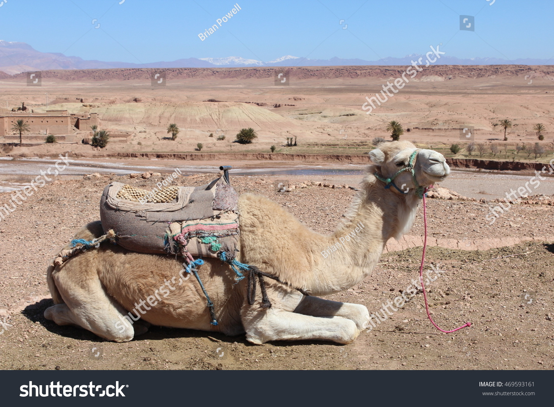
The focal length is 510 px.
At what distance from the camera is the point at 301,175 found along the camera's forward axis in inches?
1234

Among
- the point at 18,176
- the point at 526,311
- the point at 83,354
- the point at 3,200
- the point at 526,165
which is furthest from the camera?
the point at 526,165

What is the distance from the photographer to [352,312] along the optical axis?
17.9 feet

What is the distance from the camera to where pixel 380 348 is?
5.29m

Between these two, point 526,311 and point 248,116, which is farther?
point 248,116

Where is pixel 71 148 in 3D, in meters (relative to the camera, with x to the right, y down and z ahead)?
(-17.17, -4.57, 42.50)

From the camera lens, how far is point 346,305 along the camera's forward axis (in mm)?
5523

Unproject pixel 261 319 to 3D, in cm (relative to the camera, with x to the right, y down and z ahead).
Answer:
(-16, 115, 502)

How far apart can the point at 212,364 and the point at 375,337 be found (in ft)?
6.05

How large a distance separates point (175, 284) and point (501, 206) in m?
11.1

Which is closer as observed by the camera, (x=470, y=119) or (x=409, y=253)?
(x=409, y=253)

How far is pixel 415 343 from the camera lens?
17.8ft

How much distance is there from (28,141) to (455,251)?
149ft

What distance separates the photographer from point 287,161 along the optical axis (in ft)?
131

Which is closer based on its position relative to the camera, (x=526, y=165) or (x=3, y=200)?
(x=3, y=200)

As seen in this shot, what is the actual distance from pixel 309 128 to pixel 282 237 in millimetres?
58409

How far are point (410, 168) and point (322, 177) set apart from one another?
2519cm

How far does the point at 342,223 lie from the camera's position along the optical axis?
516cm

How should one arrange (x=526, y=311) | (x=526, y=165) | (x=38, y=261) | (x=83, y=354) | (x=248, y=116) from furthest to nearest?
(x=248, y=116)
(x=526, y=165)
(x=38, y=261)
(x=526, y=311)
(x=83, y=354)

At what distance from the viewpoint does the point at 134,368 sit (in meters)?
4.80

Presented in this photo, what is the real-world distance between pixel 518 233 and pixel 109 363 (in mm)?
8992

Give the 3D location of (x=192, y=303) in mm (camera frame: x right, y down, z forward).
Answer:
(-850, 1004, 5113)

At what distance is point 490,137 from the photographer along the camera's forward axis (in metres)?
55.5
